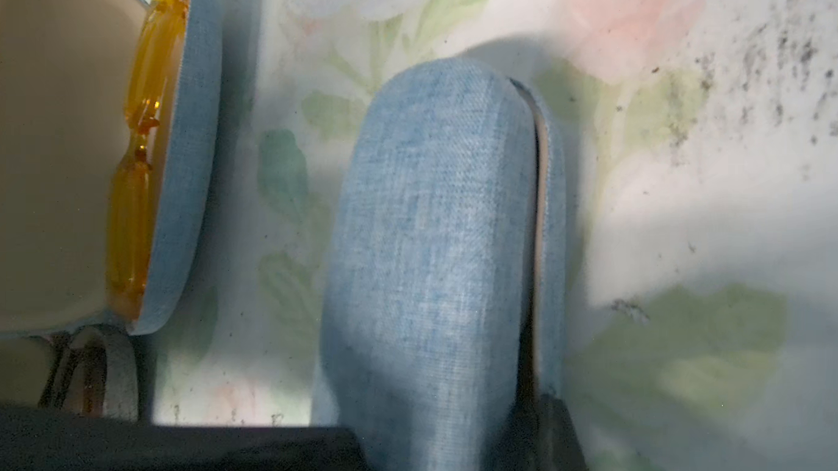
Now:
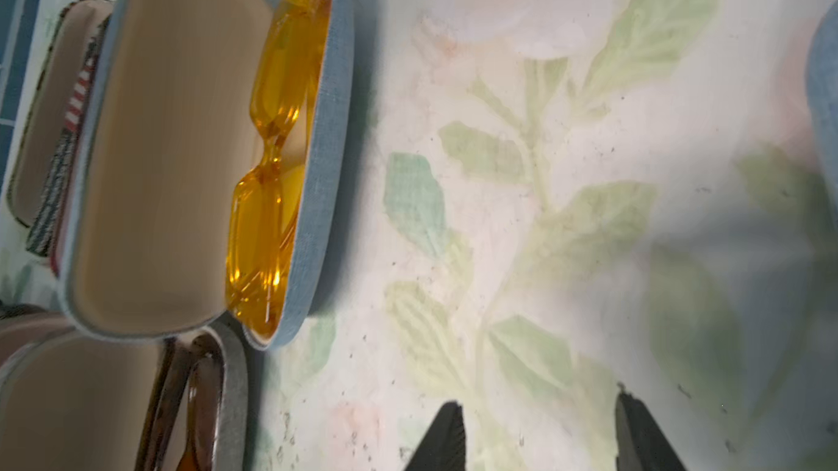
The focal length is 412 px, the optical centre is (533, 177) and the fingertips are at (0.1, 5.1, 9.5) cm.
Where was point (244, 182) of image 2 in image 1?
[117, 176]
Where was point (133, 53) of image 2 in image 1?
out of view
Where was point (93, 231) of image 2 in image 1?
out of view
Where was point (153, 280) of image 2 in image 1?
[25, 280]
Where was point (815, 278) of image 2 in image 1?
[598, 169]
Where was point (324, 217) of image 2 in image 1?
[192, 197]
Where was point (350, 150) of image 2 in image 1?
[226, 135]
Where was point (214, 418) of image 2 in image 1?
[99, 413]
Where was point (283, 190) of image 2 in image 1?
[150, 176]
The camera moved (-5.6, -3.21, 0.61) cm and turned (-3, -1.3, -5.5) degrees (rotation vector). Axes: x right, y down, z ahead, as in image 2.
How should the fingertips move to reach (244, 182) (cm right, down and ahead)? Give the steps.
Match in image 1: (117, 176)
Lens distortion: small
With the camera's turn undone = (117, 176) rotated by (3, 1.3, 5.5) degrees = (137, 116)
Shift in x = 137 - 244 = -107 px
Pixels from centre = 137 - 533 = -396 px
Depth = (focal length * move right - pixels from centre * move ahead) / shift = (412 * (-5.6) - (-396) * 0.61) / (-107) = (-2307.2 - (-241.56)) / (-107) = -2065.64 / (-107) = 19.3 cm
Right of the camera = (x - centre x) * depth / focal length = (244 - 533) * 19.3 / 412 = -13.5 cm
Down from the camera = (y - centre y) * depth / focal length = (182 - 177) * 19.3 / 412 = 0.2 cm
From the fingertips = (right, down, depth) - fingertips = (-13.5, 0.2, 19.3) - (0.1, 5.1, 9.5) = (-13.6, -4.9, 9.8) cm
If I closed now, would that point be between the fingertips? no
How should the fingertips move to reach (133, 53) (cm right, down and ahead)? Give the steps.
Match in image 1: out of view, so can't triangulate
Estimated depth: about 16.6 cm
Right of the camera: about -16.2 cm
Down from the camera: about -4.7 cm
From the fingertips = (right, down, depth) - fingertips = (-16.2, -4.7, 16.6) - (0.1, 5.1, 9.5) = (-16.3, -9.8, 7.1) cm
If I closed now, would that point be between the fingertips? no
